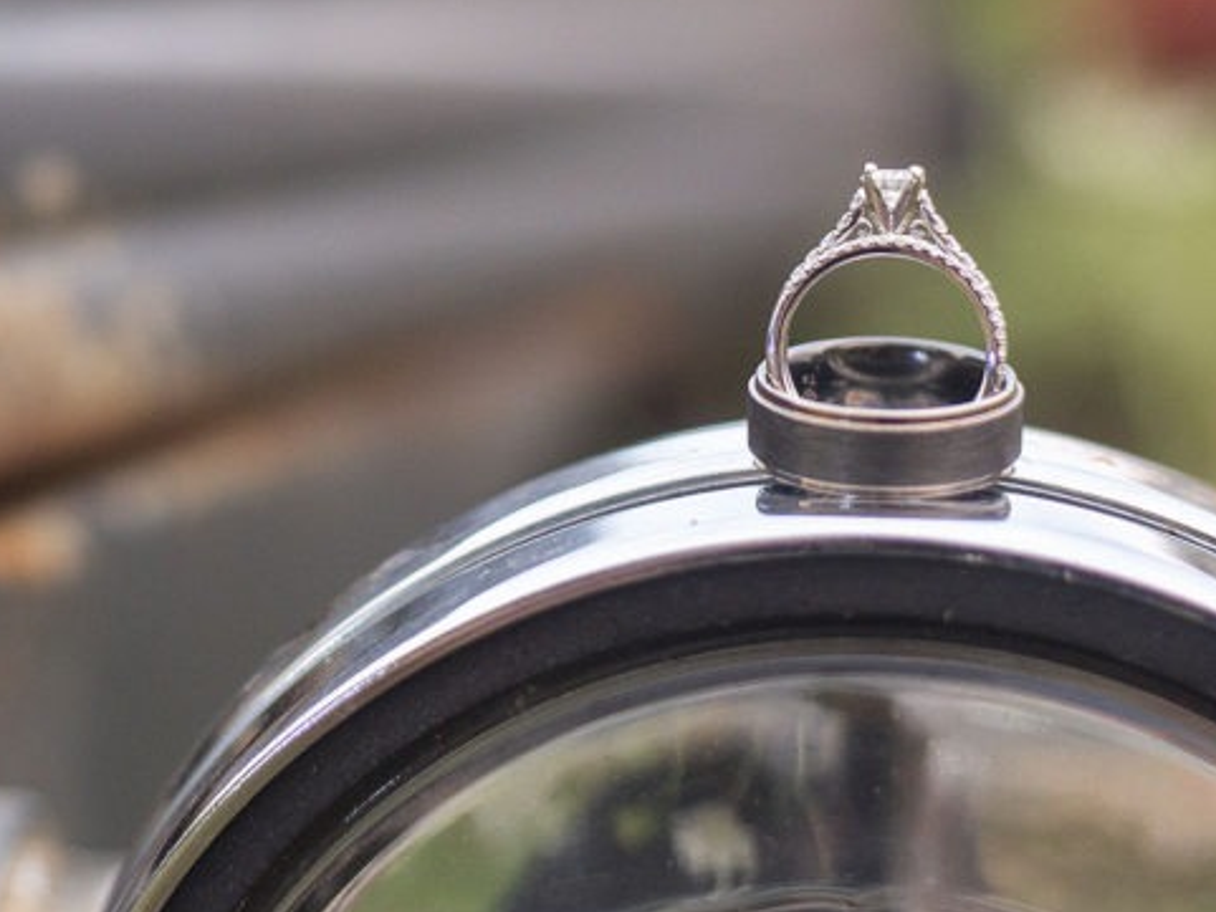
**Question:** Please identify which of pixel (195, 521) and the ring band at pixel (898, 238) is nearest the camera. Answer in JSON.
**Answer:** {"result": "ring band at pixel (898, 238)"}

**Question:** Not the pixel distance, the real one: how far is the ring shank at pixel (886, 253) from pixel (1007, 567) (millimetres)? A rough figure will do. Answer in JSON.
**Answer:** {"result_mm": 29}

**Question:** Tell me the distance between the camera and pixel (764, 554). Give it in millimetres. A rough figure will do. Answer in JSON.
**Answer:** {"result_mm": 298}

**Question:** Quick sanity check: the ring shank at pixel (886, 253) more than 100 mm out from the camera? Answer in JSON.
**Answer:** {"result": true}

